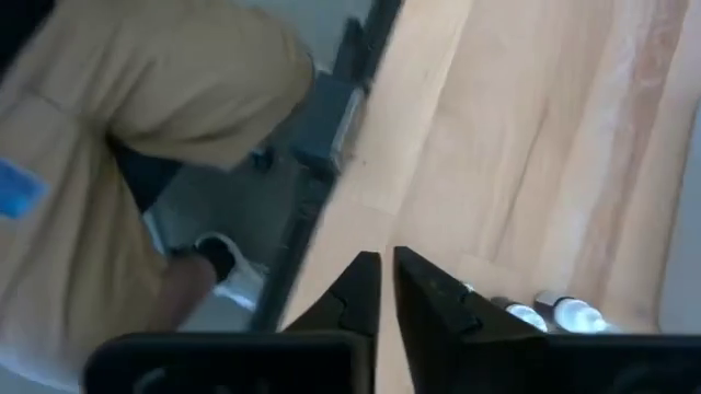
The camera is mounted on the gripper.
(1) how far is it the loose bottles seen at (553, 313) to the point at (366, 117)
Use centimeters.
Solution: They're about 15.9 centimeters apart.
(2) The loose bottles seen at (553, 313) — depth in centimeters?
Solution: About 18.9 centimeters.
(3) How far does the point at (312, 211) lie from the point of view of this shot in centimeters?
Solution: Somewhere near 22.8 centimeters.
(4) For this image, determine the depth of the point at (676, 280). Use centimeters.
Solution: 22.6 centimeters from the camera.
